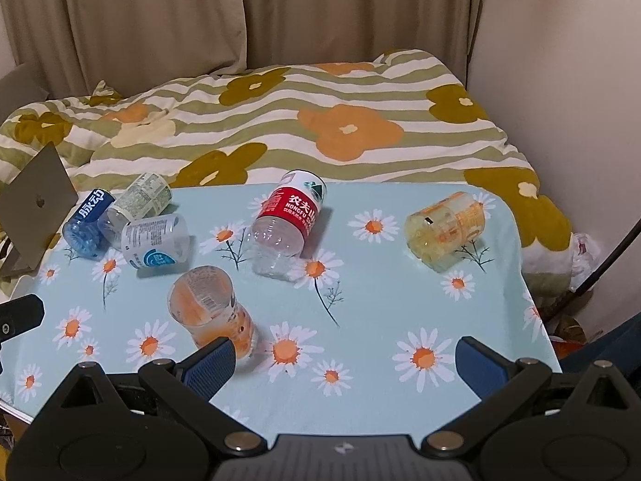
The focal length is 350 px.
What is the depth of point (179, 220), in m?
0.371
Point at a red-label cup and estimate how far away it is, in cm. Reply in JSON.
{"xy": [287, 223], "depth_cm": 35.4}
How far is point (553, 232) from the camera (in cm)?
52.8
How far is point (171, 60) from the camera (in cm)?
118.7
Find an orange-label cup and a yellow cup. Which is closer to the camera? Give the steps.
Orange-label cup: at (208, 312), depth: about 24.9 cm
Yellow cup: at (446, 230), depth: about 35.3 cm
Comparison: 24.9 < 35.3
Closer: orange-label cup
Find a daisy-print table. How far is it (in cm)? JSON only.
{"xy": [384, 308], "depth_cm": 35.3}
